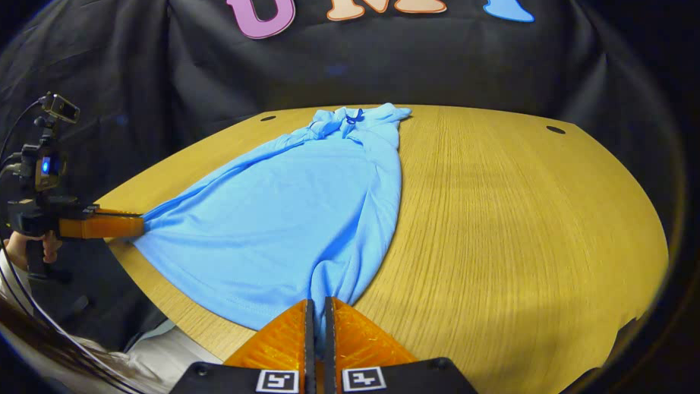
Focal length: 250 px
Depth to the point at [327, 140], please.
Estimated at 44.0 centimetres.
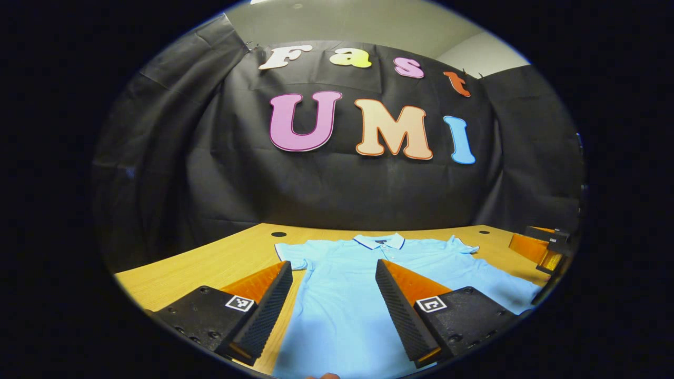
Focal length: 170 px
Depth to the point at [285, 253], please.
Estimated at 35.4 centimetres.
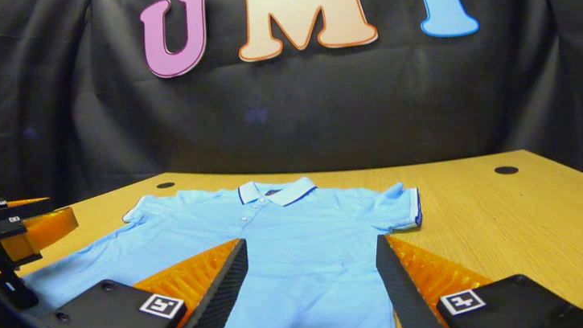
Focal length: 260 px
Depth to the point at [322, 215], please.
Estimated at 42.7 centimetres.
